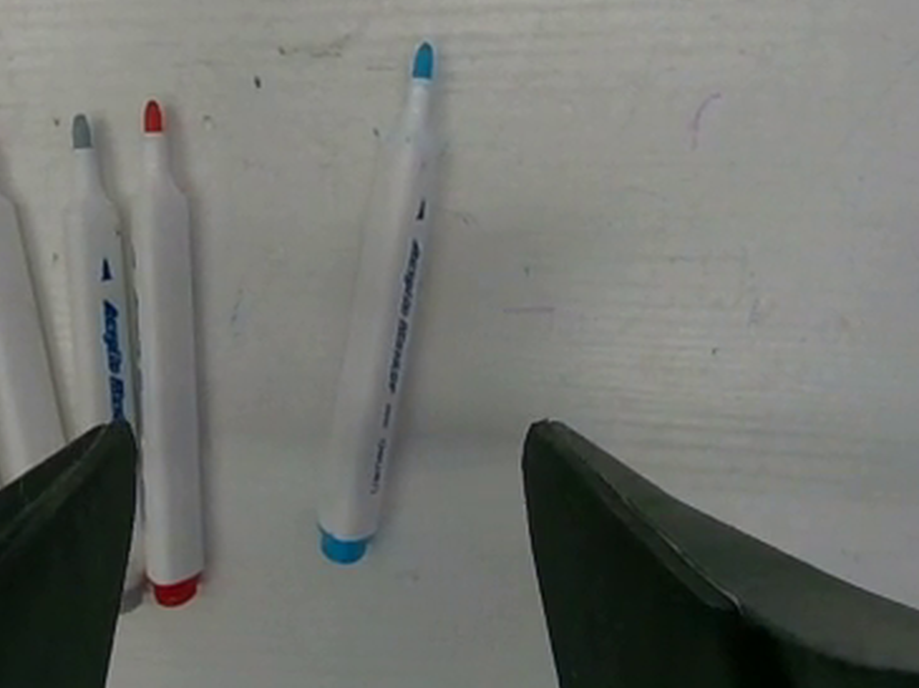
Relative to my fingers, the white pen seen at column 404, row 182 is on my right.
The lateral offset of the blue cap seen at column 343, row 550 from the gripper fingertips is 0.1 in to the right.
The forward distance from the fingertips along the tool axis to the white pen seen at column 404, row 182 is 2.7 in.
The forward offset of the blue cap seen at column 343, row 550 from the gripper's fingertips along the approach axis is 0.5 in.
